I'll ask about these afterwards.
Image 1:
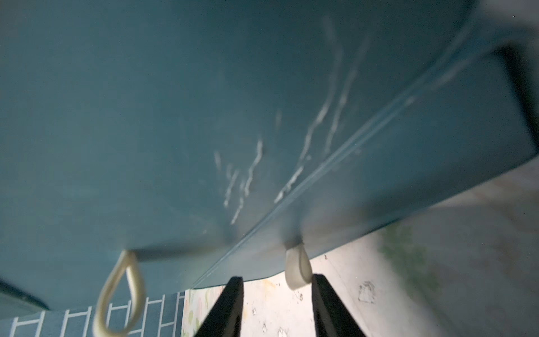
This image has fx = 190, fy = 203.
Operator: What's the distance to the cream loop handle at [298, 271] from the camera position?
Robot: Roughly 93 mm.
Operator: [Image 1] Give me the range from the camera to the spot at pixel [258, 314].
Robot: Roughly 202 mm.
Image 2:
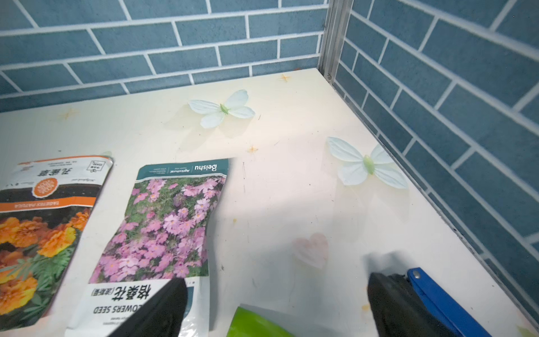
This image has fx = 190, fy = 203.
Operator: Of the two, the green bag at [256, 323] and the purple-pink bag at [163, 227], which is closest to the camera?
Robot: The green bag.
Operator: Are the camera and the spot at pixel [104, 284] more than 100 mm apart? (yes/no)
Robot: Yes.
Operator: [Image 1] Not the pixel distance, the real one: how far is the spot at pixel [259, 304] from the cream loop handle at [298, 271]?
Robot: Roughly 143 mm.
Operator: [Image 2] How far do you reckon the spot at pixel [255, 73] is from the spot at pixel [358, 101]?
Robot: Roughly 232 mm.
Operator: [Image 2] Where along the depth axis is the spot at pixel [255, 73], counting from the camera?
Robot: Roughly 427 mm.
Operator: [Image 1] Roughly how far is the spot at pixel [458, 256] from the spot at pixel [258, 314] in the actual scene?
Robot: Roughly 187 mm.
